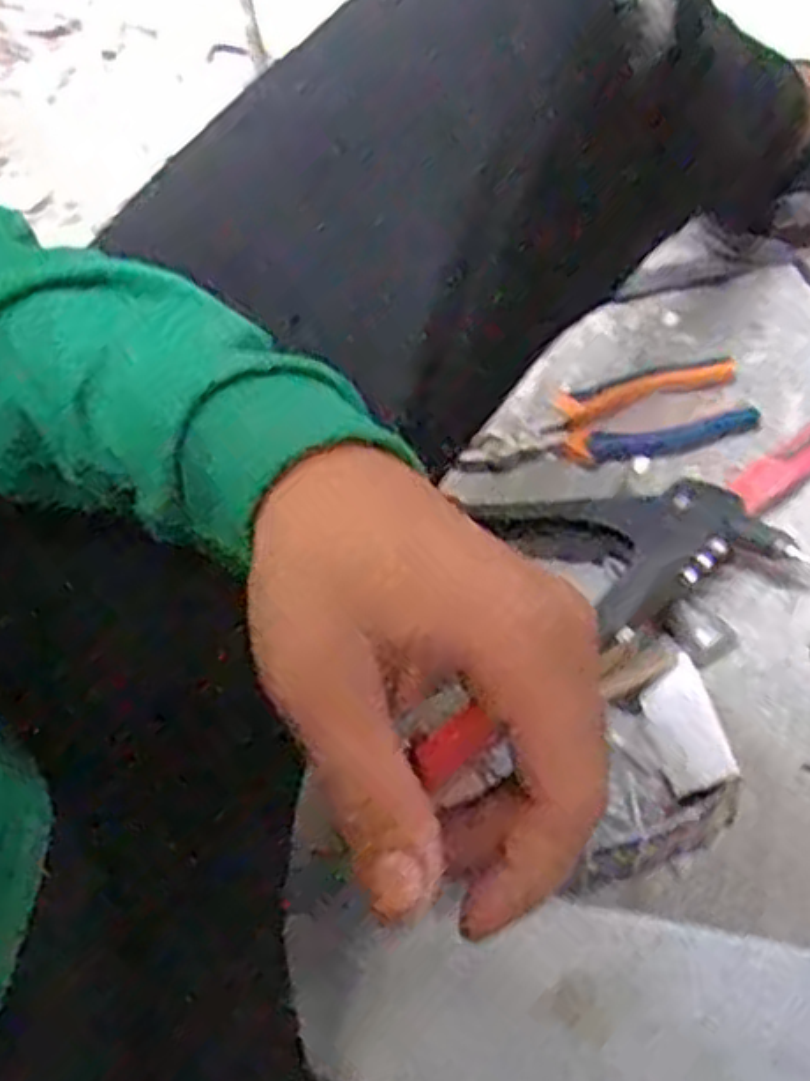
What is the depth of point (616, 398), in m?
0.74
